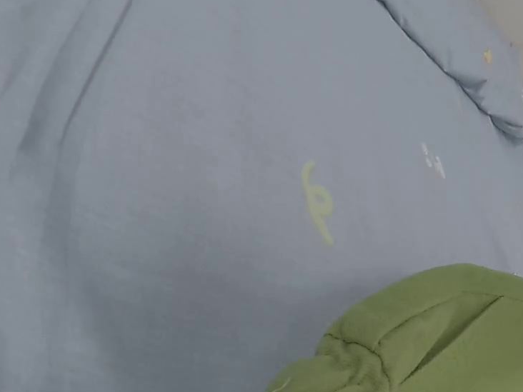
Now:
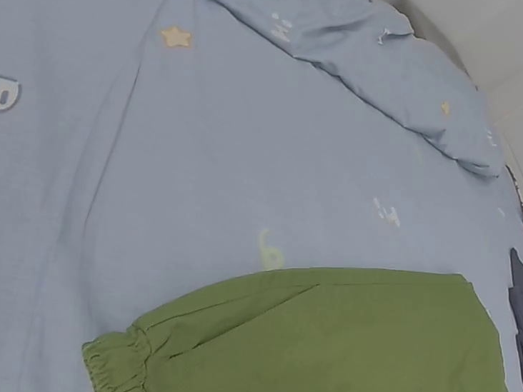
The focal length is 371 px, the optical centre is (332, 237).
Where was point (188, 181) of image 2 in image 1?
[216, 86]
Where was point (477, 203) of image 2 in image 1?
[507, 164]
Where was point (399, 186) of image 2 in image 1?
[442, 133]
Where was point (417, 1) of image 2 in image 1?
out of view
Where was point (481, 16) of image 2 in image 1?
out of view
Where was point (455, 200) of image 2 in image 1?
[490, 158]
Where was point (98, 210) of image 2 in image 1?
[86, 111]
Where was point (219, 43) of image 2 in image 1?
out of view
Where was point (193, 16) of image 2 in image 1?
out of view
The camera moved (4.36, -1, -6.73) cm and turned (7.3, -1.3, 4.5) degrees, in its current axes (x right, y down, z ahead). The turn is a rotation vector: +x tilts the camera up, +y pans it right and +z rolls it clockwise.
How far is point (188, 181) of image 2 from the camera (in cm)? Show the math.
Same point in image 1: (216, 86)
Lens distortion: too large to triangulate
Depth by eye ≈ 26.6 cm
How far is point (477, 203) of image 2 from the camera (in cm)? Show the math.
Same point in image 1: (507, 164)
Lens distortion: too large to triangulate
Depth by eye ≈ 74.7 cm
